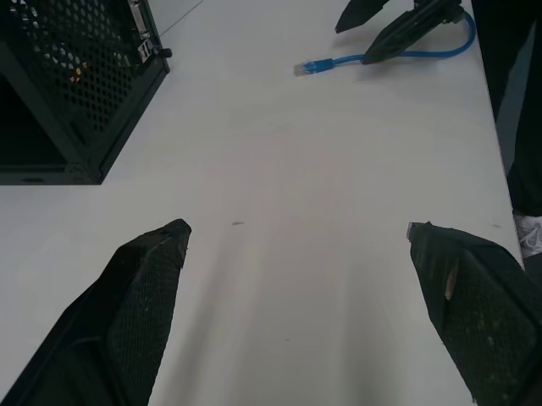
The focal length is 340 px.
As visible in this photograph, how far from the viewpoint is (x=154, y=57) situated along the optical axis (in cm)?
35.0

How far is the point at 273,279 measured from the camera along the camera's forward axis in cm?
18.6

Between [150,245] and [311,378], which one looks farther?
[311,378]

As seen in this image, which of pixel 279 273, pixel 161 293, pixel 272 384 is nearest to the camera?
pixel 161 293

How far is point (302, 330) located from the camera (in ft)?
0.543

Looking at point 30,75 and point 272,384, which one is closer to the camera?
point 272,384

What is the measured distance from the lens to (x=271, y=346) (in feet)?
0.531

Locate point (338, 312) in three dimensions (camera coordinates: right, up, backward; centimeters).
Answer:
(3.4, -5.4, -16.9)

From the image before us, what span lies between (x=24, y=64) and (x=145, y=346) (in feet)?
0.656

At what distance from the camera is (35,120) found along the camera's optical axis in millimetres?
271

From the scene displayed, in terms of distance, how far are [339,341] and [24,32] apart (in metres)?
0.243

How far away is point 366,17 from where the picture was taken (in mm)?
324

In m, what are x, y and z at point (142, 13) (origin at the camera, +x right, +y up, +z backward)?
(-0.126, 0.188, -0.324)

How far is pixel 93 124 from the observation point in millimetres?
251

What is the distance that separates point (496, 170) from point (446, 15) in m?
0.135

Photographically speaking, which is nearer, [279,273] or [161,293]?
[161,293]

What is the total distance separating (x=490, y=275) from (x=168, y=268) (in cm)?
7.2

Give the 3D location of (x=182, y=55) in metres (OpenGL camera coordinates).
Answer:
(-0.107, 0.182, -0.402)

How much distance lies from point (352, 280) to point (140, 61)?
11.20 inches

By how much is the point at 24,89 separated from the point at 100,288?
0.194 m

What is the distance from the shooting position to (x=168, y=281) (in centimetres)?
8.5

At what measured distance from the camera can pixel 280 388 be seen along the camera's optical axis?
0.148 metres

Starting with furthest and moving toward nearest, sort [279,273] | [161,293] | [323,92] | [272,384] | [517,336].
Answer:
[323,92]
[279,273]
[272,384]
[161,293]
[517,336]
